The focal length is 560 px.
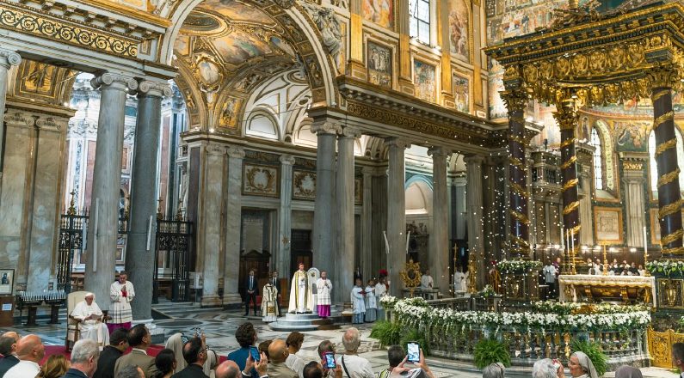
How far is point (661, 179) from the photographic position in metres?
12.6

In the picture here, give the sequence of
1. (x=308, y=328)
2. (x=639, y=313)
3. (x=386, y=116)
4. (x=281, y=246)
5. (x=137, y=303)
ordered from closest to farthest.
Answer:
(x=639, y=313) → (x=137, y=303) → (x=308, y=328) → (x=386, y=116) → (x=281, y=246)

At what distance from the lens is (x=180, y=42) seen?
64.0ft

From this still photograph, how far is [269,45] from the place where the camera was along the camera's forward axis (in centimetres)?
1923

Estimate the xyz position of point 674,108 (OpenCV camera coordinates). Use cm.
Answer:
(1591, -384, 2688)

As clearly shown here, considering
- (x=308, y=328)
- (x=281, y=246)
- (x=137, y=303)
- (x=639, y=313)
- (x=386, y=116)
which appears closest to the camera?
(x=639, y=313)

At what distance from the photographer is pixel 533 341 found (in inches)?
375

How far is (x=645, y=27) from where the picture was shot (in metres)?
13.0

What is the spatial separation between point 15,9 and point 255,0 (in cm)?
648

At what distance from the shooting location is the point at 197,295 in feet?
67.6

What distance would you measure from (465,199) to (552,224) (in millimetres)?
3949

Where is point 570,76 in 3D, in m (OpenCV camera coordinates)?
(5.97, -2.96, 14.73)

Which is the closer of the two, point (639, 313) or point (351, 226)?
point (639, 313)

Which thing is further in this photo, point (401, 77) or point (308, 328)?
point (401, 77)

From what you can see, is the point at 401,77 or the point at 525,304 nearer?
the point at 525,304

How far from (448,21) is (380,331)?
1445cm

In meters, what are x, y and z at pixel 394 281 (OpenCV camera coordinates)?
(1.71, 3.01, 18.28)

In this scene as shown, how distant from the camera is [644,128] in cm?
2764

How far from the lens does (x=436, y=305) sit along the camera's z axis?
518 inches

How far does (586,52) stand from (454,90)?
7.73 meters

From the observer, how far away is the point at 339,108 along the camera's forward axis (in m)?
17.3

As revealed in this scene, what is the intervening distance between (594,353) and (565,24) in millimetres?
8759

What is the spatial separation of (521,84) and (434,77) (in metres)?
5.97
